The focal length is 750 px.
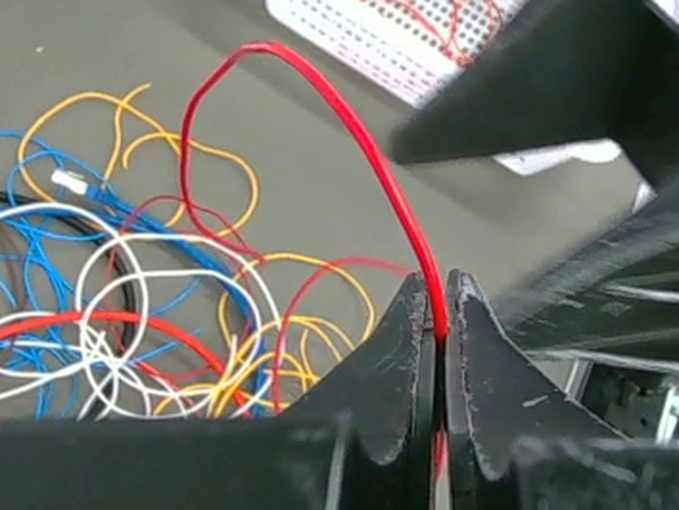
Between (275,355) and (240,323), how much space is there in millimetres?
33

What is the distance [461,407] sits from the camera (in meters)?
0.084

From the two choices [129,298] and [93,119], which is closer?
[129,298]

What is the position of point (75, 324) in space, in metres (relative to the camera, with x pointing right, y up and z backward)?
(-0.165, -0.043, -0.502)

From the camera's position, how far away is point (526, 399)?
3.31 inches

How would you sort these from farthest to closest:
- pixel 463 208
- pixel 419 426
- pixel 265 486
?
1. pixel 463 208
2. pixel 419 426
3. pixel 265 486

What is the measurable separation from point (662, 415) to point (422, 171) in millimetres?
274

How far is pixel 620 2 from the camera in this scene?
0.210 m

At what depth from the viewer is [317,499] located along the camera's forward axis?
3.5cm

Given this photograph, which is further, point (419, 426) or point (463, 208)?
point (463, 208)

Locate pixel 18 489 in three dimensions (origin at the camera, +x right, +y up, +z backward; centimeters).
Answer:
(-1.4, -1.0, -3.6)

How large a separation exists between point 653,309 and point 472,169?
477 millimetres

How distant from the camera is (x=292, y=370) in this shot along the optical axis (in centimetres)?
52.6

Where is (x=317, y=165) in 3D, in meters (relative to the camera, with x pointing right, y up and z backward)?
(-0.017, 0.071, -0.600)

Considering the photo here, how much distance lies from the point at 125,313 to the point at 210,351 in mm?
59

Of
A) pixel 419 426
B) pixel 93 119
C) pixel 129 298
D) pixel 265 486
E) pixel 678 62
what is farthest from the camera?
pixel 93 119

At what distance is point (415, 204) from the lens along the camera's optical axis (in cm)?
61.1

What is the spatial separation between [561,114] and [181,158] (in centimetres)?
37.5

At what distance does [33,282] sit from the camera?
1.664 feet

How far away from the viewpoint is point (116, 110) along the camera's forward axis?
57.4 centimetres

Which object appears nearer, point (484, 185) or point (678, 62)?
point (678, 62)

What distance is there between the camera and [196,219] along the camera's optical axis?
0.537m

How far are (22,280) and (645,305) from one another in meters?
0.430
